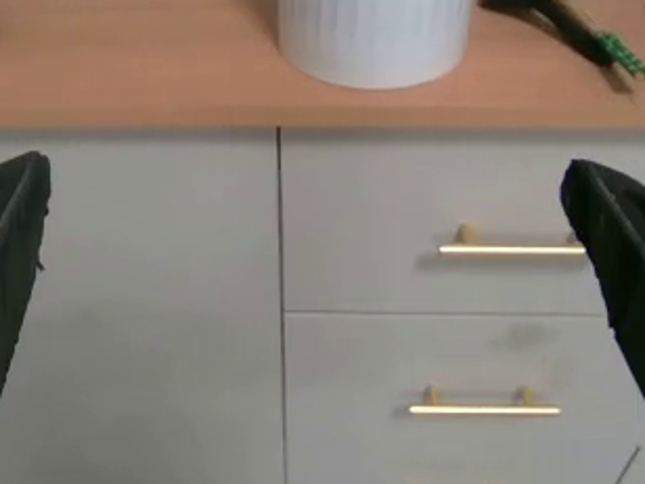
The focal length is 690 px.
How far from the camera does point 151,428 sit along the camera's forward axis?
0.740 meters

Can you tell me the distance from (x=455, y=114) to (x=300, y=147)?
10.7 centimetres

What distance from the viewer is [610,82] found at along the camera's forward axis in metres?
0.477

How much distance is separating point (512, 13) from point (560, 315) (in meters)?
0.262

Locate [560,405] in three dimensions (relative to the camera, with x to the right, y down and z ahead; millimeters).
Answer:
(235, 162, 718)

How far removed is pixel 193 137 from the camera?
1.537 ft

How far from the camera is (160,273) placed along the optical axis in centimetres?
56.9

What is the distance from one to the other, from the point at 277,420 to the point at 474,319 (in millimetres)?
242

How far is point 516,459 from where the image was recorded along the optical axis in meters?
0.794

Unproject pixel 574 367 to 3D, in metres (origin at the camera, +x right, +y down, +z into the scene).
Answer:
(0.235, 0.116, 0.674)

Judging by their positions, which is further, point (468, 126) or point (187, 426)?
point (187, 426)

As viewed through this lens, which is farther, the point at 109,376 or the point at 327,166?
the point at 109,376

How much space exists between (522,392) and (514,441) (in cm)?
9.3

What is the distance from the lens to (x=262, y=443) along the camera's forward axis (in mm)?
759

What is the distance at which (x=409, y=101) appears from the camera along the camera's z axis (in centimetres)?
44.6

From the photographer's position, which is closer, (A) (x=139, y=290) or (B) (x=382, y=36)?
(B) (x=382, y=36)

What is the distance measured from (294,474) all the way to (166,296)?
331mm

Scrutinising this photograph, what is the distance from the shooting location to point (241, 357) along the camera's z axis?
2.132 ft

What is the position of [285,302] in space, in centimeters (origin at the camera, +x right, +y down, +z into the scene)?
(-3.3, 5.2, 59.7)

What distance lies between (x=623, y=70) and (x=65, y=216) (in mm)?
425

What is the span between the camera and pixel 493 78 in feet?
1.545
